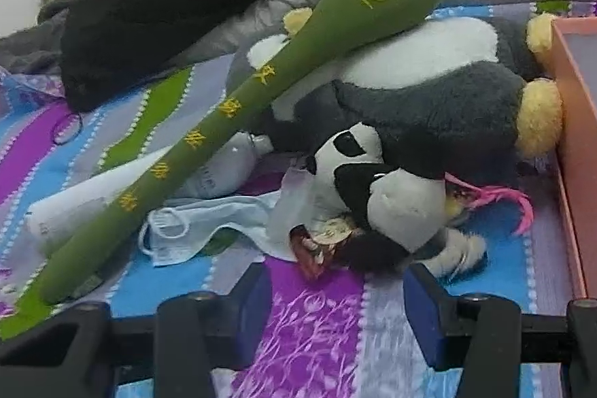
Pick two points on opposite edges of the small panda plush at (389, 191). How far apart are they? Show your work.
Physical size ≈ 9.0 cm
Opposite edges: (325, 211), (443, 175)
Apparent size = √((443 − 325)² + (211 − 175)²) = 123 px
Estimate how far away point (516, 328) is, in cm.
8.1
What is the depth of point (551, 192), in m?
0.364
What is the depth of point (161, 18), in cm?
61.3
